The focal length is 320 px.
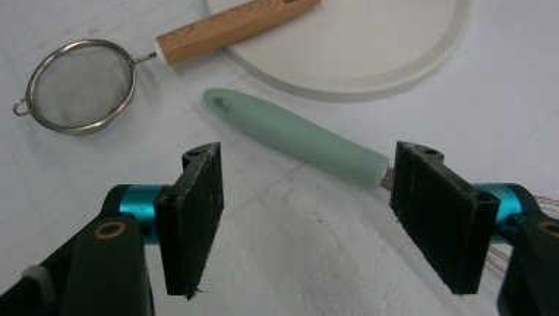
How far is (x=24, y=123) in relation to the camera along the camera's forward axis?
21.9cm

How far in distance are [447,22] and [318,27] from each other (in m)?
0.094

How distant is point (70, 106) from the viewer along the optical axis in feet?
0.733

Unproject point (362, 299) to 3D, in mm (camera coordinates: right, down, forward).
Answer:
(47, 80, 181)

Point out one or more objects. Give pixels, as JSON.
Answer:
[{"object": "small mesh strainer", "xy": [78, 88]}]

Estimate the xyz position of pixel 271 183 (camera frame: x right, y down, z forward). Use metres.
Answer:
(-0.005, 0.016, 0.204)

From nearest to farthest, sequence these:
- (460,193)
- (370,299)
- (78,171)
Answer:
(460,193)
(370,299)
(78,171)

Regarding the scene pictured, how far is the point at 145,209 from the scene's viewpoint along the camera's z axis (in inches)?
2.87

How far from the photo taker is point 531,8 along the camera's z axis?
0.251 m

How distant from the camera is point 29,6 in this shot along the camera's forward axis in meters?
0.254

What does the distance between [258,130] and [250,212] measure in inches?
2.01

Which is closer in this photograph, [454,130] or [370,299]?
[370,299]

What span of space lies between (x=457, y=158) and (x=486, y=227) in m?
0.158

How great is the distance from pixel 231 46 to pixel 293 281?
16.3cm

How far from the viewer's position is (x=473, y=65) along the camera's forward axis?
233mm

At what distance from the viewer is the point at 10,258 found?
0.189 m

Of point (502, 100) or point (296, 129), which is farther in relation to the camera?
point (502, 100)

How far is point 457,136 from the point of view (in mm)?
214
